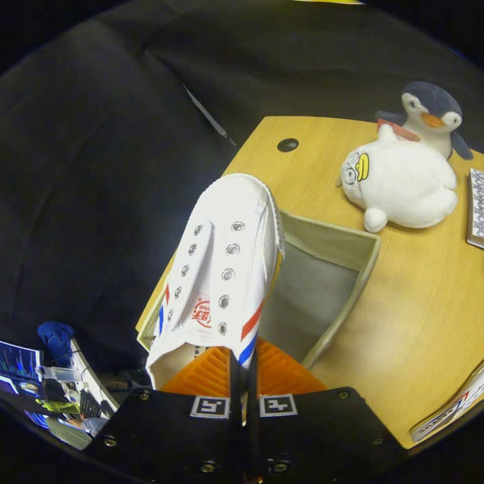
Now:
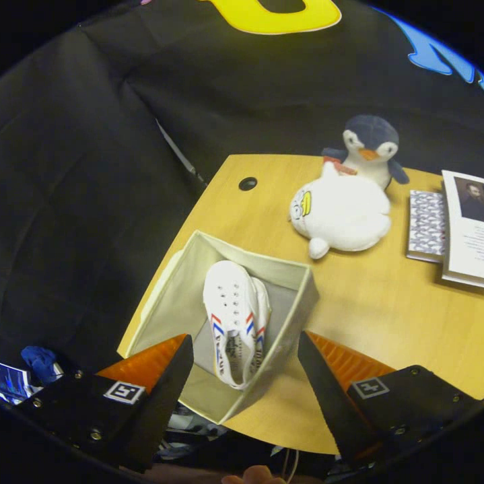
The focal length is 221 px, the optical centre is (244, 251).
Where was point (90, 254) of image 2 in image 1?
[113, 222]
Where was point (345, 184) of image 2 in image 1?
[408, 150]
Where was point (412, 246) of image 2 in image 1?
[476, 231]
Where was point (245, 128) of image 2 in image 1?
[283, 87]
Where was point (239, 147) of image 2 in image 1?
[276, 108]
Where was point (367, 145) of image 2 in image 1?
[431, 111]
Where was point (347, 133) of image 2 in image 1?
[406, 96]
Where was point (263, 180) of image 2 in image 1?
[305, 141]
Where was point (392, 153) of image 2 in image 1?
[456, 123]
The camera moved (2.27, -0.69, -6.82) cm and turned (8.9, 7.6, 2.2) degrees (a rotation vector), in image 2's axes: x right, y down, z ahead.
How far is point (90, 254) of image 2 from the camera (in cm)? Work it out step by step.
Match in image 1: (113, 222)
Lens distortion: too large to triangulate
Estimated depth ≈ 75.6 cm
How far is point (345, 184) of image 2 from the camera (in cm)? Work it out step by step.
Match in image 1: (408, 150)
Lens distortion: too large to triangulate
Estimated depth ≈ 33.9 cm
